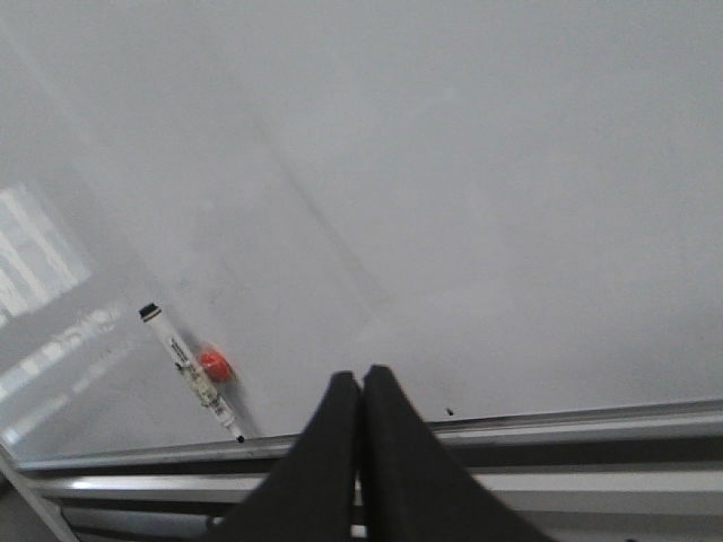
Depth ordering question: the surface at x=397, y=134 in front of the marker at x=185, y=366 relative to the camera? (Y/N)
Y.
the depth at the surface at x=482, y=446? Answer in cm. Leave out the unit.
37.0
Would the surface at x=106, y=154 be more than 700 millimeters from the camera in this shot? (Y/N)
N.
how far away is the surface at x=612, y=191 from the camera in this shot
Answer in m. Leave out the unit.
0.254
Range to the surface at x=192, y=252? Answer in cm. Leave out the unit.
40.0
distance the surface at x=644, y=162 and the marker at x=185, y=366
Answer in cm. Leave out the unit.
35.4
